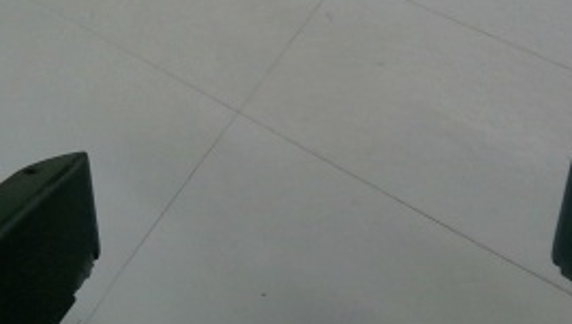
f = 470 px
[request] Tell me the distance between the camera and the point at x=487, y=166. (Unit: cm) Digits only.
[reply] 19.1
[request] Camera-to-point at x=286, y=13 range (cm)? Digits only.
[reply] 22.5
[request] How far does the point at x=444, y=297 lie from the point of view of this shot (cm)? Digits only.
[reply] 17.2
